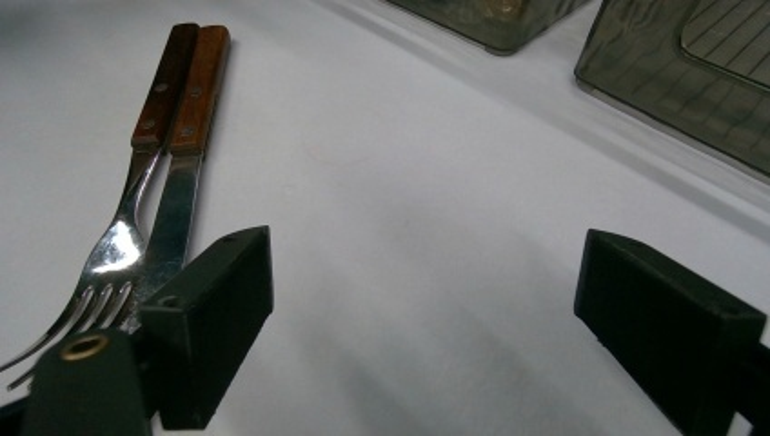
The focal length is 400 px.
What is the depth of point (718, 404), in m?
0.064
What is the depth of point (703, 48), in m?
0.202
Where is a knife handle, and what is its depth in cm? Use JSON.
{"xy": [209, 57], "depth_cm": 20.4}
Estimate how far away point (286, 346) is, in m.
0.124
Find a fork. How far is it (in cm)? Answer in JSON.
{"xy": [106, 286], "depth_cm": 13.7}
